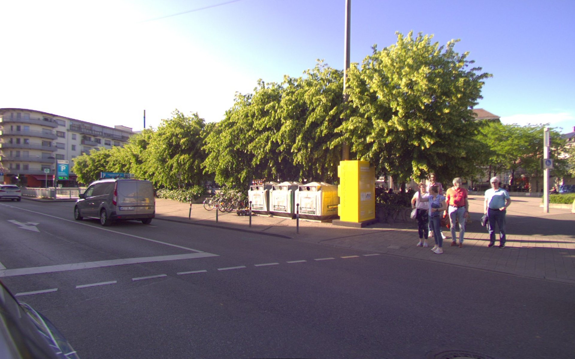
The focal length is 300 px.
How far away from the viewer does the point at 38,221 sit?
12140mm

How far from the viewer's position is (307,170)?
1444 centimetres

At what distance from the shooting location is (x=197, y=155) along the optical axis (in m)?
24.5

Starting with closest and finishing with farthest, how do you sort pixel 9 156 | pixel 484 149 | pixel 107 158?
pixel 484 149 → pixel 107 158 → pixel 9 156

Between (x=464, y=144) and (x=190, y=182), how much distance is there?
20420mm

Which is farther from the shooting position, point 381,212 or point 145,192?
point 381,212

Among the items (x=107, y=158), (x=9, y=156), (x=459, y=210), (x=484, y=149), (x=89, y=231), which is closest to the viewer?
(x=459, y=210)

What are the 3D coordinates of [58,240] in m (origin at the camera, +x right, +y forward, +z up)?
(-5.96, 7.92, -1.59)

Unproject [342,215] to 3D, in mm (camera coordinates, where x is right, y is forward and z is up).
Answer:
(2281, 11415, -1367)

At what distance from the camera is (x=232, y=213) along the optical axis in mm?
17264

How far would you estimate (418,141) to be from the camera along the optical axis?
1032 cm

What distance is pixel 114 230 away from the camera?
10290 mm

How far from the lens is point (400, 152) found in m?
10.8

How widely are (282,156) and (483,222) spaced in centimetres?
869

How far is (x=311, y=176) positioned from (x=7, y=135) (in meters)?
82.9

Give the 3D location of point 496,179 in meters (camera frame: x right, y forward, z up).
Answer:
(5.60, 7.82, -0.04)

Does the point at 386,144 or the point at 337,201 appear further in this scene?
the point at 337,201

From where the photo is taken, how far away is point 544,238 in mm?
9284

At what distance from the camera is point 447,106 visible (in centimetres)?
999

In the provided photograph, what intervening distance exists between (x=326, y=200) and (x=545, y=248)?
685 centimetres

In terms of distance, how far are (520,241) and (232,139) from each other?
1352 centimetres

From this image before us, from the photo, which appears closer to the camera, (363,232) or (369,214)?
(363,232)

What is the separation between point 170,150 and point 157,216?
1501cm
